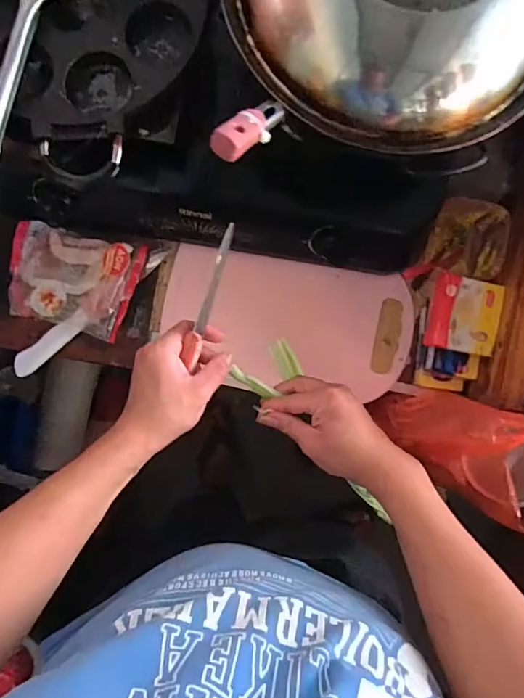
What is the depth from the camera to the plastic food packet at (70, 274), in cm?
59.7
